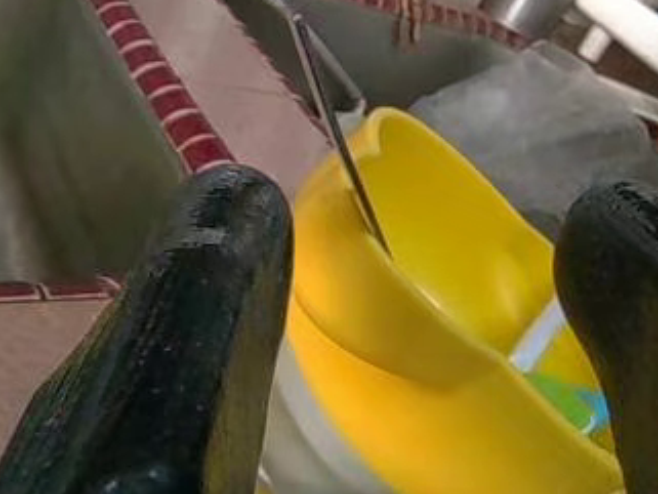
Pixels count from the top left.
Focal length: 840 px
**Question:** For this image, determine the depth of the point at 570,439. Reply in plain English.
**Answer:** The distance from the camera to the point at 570,439 is 16.9 cm.

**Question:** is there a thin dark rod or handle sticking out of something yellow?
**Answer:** yes, a thin dark rod is leaning out of it.

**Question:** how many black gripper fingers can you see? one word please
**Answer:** two

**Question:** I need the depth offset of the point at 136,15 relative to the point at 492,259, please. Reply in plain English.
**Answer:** The range offset of the point at 136,15 beyond the point at 492,259 is 15.4 cm.

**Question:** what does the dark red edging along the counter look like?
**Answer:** small tiles with pale grout lines

